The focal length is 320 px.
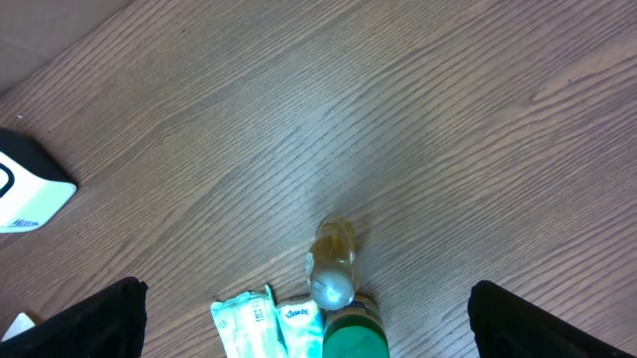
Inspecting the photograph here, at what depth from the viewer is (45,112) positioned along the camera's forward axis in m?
0.422

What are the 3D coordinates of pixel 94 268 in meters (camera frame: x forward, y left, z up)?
(0.420, 0.291, -0.119)

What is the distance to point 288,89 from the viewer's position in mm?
393

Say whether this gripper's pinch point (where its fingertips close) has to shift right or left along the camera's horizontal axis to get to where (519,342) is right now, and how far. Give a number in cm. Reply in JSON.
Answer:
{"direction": "right", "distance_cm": 4.7}

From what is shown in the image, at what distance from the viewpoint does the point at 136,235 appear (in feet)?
1.358

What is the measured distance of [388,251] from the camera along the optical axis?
1.269 feet

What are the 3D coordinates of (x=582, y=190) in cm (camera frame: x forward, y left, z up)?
(36.6, -30.6, -1.5)

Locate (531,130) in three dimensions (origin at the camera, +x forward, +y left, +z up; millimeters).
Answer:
(370, -250, 54)

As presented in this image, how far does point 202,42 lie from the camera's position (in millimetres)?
401

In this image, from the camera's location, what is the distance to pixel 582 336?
6.1 cm

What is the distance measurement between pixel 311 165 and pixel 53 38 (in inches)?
14.00

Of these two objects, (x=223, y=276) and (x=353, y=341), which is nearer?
(x=353, y=341)

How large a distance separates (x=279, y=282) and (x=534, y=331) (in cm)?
35.8

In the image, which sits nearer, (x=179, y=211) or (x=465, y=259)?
(x=465, y=259)

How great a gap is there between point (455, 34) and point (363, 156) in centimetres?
17.8

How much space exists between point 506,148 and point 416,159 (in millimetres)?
103

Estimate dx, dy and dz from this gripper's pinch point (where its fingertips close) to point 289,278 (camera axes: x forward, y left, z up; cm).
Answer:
(30.3, 3.2, -9.0)

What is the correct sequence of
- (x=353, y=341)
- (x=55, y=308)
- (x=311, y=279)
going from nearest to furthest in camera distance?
(x=311, y=279) < (x=353, y=341) < (x=55, y=308)

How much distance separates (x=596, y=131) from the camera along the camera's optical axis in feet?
1.194

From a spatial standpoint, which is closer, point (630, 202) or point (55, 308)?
point (630, 202)

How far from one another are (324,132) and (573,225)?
1.007 feet

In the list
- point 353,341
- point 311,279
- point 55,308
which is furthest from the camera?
point 55,308

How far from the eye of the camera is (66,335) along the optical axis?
64 mm

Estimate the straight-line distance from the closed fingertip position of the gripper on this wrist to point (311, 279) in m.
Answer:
0.147

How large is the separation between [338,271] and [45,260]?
42.7cm

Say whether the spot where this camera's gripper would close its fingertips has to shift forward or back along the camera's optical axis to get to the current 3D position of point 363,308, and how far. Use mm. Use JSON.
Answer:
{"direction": "forward", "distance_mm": 255}

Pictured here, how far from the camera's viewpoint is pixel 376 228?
15.26 inches
